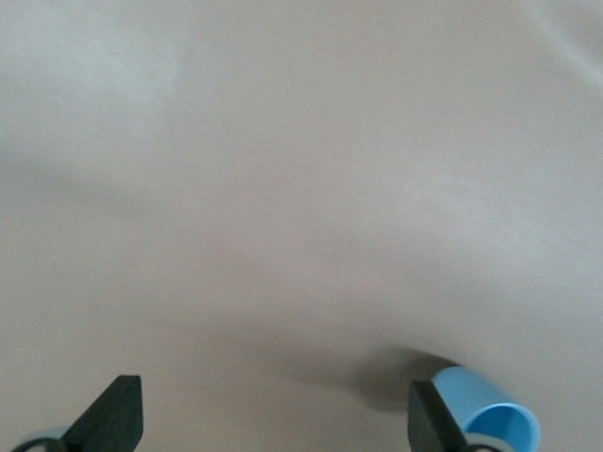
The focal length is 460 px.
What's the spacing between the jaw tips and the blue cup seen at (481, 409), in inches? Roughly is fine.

13 in, roughly.

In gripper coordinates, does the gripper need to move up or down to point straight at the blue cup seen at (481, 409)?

The gripper should go down.

